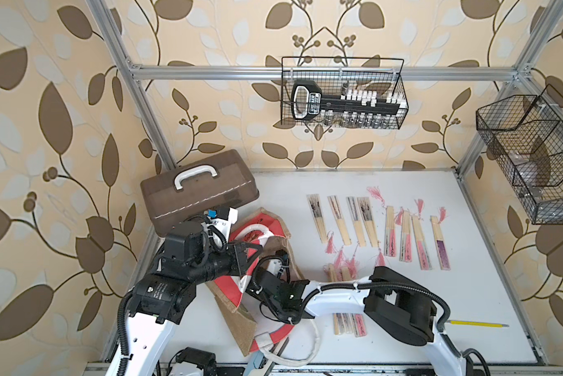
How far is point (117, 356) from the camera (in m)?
0.432
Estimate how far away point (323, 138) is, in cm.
114.5
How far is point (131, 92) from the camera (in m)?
0.966
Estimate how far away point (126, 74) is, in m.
0.924
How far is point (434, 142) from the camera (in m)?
1.152
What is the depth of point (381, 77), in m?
0.923
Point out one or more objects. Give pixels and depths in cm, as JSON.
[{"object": "folding fan black print", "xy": [313, 200], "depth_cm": 112.1}, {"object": "brown toolbox with white handle", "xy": [225, 181], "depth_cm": 91.0}, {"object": "black socket set holder", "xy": [308, 102], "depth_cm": 84.9}]
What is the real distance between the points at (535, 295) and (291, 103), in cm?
89.6
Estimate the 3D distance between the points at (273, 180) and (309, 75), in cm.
46.4
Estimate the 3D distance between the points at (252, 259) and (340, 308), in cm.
21.8
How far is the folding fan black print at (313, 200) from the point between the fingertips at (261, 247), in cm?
46.1
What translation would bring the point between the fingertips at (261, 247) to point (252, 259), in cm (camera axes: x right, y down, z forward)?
-1.5, 2.1, -3.1
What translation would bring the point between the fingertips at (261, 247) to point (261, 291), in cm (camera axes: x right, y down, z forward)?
0.3, 9.2, -2.6
